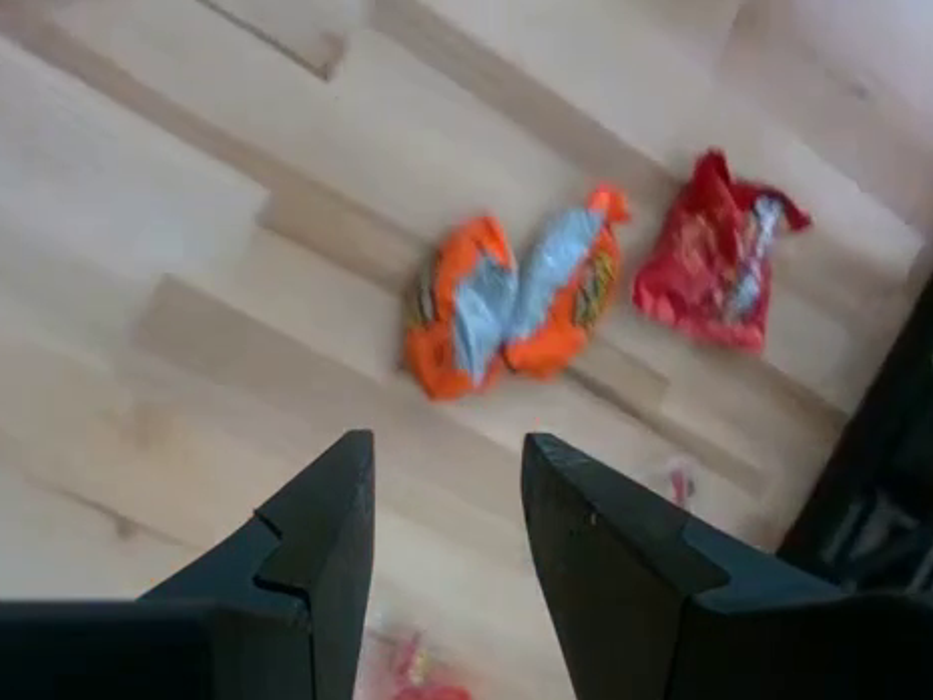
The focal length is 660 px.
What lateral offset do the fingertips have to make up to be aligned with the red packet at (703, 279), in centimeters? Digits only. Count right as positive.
11.0

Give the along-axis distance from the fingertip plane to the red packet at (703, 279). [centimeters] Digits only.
16.2

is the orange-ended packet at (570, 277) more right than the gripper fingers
Yes.

